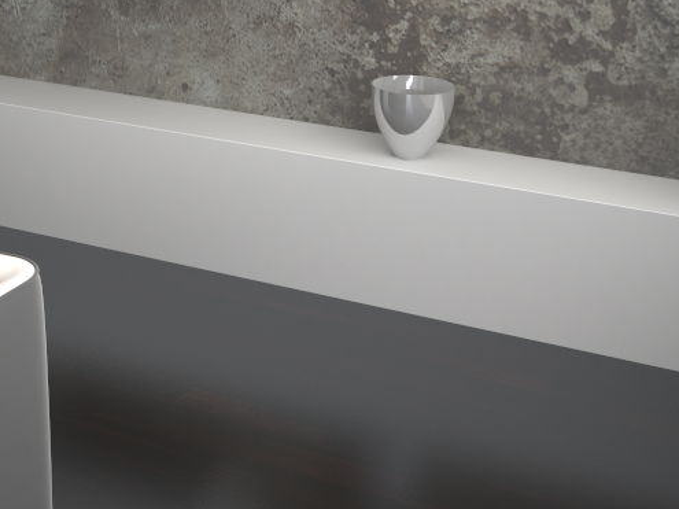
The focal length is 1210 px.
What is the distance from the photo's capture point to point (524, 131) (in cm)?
318

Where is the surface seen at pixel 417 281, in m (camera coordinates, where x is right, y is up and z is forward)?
(0.20, -0.07, 3.14)

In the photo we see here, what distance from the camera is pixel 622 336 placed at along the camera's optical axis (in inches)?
117

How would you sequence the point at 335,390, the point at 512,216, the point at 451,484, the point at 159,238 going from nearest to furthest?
the point at 451,484
the point at 335,390
the point at 512,216
the point at 159,238

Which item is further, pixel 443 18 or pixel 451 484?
pixel 443 18

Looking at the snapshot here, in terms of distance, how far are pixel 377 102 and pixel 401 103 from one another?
74 millimetres

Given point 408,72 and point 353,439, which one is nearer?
point 353,439

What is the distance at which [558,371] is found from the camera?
291 cm

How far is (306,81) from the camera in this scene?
3392mm

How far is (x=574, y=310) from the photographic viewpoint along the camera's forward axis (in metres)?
2.99

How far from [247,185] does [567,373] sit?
0.98 meters

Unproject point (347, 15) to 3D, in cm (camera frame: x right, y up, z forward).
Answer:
(2, 66, 327)

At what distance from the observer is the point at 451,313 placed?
3128 mm

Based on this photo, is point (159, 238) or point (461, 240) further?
point (159, 238)

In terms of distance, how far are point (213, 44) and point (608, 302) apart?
1354 mm

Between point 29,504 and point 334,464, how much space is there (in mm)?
881

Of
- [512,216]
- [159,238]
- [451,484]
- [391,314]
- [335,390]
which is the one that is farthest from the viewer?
[159,238]

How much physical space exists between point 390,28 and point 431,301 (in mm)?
744

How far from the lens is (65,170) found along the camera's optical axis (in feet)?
11.4

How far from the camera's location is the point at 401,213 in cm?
309

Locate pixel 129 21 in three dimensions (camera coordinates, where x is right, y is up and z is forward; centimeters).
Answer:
(-63, 70, 356)

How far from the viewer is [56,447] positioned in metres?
2.49

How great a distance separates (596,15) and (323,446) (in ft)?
4.23
